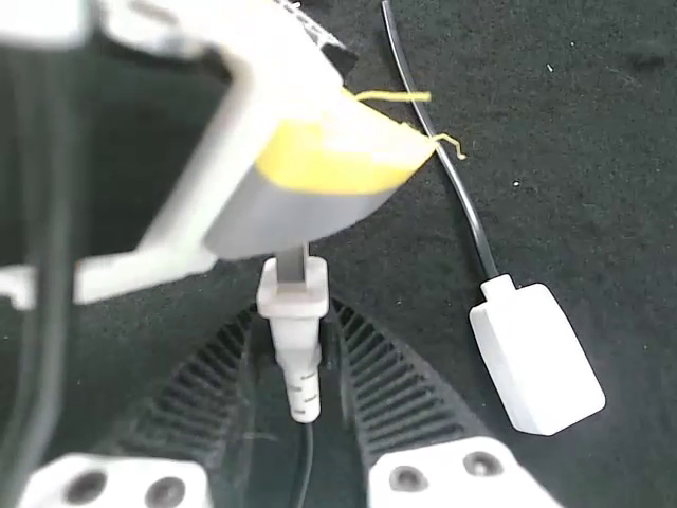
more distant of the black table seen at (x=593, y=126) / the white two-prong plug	black table
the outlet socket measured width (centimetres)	3
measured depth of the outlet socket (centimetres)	17
